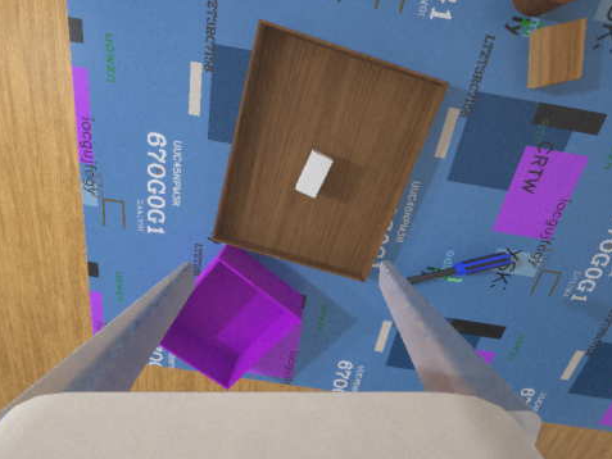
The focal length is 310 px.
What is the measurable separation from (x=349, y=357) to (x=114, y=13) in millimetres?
504

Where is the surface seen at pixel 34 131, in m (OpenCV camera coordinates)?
(-0.897, -0.324, 0.989)

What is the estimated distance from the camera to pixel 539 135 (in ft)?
1.13

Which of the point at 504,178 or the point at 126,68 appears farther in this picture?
the point at 504,178

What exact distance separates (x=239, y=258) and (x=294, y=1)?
279 millimetres

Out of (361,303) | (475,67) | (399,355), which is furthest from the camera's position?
(399,355)

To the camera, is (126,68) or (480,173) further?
(480,173)

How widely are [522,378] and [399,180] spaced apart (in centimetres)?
36.7

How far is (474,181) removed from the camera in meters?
0.36

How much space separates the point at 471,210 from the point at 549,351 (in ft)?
0.84

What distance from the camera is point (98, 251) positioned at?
397 millimetres

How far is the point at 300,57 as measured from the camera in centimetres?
31.4

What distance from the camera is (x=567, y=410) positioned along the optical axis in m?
0.49

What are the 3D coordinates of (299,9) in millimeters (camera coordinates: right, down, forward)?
(-6, -219, 302)

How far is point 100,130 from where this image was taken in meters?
0.34

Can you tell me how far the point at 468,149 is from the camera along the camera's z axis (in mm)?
349

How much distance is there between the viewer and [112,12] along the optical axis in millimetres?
303
